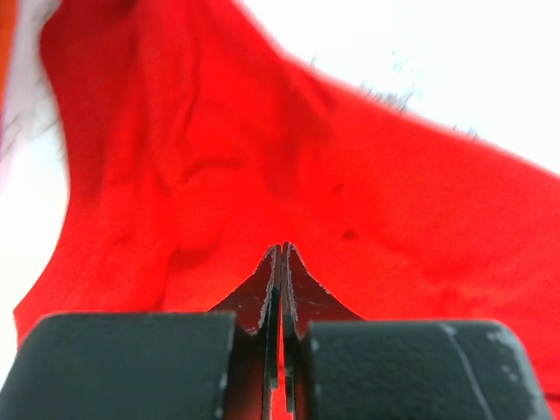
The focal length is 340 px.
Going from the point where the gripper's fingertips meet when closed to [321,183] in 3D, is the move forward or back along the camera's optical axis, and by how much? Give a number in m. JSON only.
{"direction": "forward", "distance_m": 0.021}

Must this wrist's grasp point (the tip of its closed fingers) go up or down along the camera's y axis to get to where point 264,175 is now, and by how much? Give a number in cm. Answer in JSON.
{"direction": "up", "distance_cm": 3.6}

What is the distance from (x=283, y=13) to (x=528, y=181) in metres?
0.154

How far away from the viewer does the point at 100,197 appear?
172 millimetres

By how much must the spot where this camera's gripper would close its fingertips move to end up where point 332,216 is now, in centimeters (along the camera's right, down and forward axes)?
(2.6, -1.6, 2.9)

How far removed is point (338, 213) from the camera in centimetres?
17.6

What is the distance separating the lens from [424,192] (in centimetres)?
17.7

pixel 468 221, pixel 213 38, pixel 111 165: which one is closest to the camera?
pixel 213 38

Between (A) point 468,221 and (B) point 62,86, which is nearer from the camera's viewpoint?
(B) point 62,86

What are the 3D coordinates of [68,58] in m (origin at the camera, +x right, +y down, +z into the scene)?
(-0.093, -0.066, 0.146)

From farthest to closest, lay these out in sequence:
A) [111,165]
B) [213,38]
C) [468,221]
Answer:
[468,221] > [111,165] > [213,38]

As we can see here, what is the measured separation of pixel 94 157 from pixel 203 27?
0.080 meters

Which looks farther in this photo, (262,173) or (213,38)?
(262,173)

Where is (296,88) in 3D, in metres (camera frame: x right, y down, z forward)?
(0.005, -0.055, 0.154)

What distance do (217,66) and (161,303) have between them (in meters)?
0.127

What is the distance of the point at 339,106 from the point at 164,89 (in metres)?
0.078

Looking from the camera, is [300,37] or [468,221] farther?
[468,221]

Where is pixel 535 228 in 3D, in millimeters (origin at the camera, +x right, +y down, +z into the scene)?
(143, 10, 194)

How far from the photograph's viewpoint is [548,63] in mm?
168

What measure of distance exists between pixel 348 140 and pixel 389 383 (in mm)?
142

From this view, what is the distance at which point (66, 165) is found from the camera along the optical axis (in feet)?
0.550

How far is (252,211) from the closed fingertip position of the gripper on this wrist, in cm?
3.4

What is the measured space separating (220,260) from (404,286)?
10.8cm

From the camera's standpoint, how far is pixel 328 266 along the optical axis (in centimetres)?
19.0

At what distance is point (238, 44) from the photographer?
0.144 meters

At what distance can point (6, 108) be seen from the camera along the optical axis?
15.6cm

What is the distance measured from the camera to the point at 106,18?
139mm
